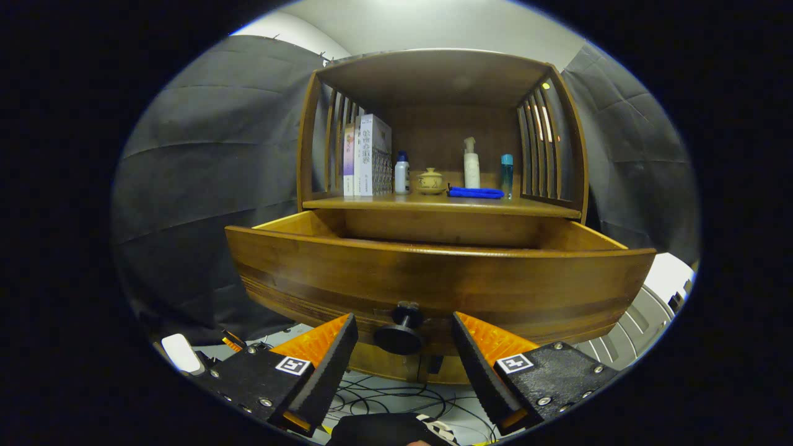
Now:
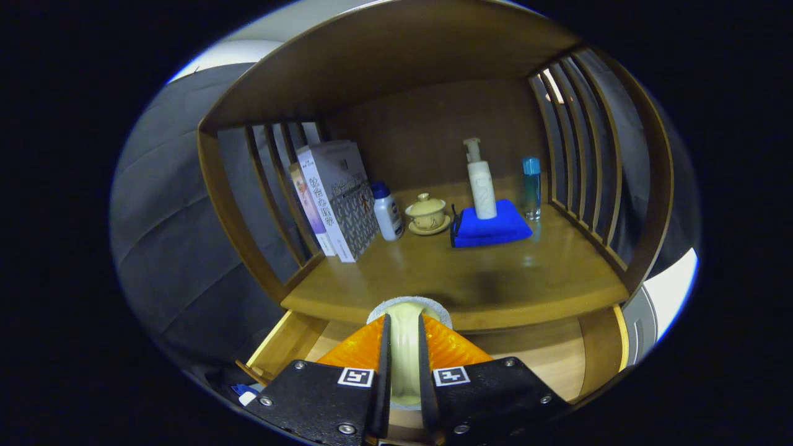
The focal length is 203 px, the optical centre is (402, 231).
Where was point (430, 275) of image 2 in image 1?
[432, 199]
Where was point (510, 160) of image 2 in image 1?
[494, 161]
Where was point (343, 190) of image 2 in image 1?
[379, 148]
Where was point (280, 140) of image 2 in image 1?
[346, 108]
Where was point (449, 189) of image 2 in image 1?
[447, 175]
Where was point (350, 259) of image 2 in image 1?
[369, 192]
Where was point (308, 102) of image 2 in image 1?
[373, 94]
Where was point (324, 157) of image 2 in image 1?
[376, 123]
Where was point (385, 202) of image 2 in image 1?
[404, 164]
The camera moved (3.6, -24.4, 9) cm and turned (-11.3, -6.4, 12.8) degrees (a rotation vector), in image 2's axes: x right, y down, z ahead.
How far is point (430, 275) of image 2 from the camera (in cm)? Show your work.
In image 1: (432, 199)
Lens distortion: too large to triangulate
Depth by eye ≈ 28.9 cm
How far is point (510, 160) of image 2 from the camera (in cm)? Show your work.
In image 1: (494, 161)
Lens distortion: too large to triangulate
Depth by eye ≈ 38.2 cm
